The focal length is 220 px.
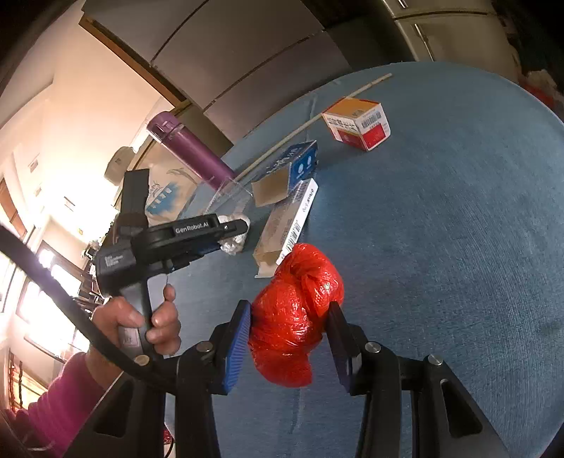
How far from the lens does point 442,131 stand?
0.571 ft

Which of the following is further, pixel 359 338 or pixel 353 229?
pixel 353 229

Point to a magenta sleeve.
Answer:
(70, 398)

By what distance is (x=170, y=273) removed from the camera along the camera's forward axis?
1.254ft

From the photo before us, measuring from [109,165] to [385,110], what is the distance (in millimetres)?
1654

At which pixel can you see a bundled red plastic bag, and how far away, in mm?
[296,282], 116 mm

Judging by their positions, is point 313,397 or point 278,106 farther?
point 278,106

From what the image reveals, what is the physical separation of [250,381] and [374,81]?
547 millimetres

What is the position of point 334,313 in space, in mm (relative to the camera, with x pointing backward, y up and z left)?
(-102, -32, -24)

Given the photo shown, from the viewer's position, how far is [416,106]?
0.722 feet

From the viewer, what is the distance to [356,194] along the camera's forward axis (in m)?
0.21

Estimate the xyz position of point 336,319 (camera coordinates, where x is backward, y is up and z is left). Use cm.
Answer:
(-9.7, -3.3, -2.4)

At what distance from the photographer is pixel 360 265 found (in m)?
0.16

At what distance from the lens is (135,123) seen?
1315mm

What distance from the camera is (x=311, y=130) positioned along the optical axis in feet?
1.16

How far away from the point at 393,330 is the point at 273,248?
0.420 feet

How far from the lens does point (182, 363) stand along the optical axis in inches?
2.57

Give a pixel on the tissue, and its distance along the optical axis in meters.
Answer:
(234,245), 0.266 meters

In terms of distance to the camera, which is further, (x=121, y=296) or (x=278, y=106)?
(x=278, y=106)

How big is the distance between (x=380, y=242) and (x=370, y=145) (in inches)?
5.29

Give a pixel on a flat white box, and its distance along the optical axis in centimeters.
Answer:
(285, 226), 21.2 centimeters
